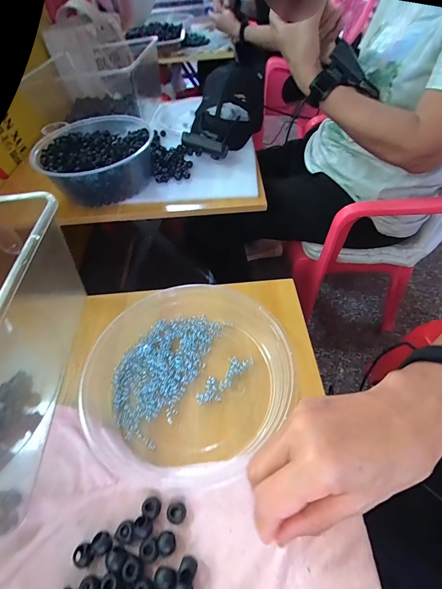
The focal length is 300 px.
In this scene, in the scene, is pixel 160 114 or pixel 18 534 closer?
pixel 18 534

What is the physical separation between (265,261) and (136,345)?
28.07 inches

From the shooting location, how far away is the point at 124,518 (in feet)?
0.816

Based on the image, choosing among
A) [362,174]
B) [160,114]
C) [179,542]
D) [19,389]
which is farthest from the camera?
[160,114]

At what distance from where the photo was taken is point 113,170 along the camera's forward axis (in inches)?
21.20

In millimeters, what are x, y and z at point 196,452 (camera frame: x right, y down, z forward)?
(-22, 147, 280)

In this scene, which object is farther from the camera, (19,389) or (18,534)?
(19,389)

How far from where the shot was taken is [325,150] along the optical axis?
657 millimetres

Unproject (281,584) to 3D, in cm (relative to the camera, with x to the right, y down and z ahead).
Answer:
(4.4, 21.2, 22.1)

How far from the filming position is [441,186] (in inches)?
23.06

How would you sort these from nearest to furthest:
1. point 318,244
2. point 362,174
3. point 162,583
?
1. point 162,583
2. point 362,174
3. point 318,244

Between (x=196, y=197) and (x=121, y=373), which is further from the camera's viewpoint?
(x=196, y=197)

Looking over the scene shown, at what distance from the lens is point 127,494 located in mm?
260

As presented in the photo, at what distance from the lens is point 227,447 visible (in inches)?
11.08

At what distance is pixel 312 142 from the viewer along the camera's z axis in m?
0.695

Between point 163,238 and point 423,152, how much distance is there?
0.649 metres

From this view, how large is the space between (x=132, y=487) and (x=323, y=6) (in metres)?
0.634

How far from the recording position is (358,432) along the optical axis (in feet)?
0.585

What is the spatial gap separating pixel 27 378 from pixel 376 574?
0.365 meters

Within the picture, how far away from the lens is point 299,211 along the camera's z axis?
2.083 feet

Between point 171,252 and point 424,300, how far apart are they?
0.847 meters

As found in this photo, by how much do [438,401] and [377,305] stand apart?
2.907 feet

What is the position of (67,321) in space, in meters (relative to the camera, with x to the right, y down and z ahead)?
(-0.192, 0.033, 0.377)
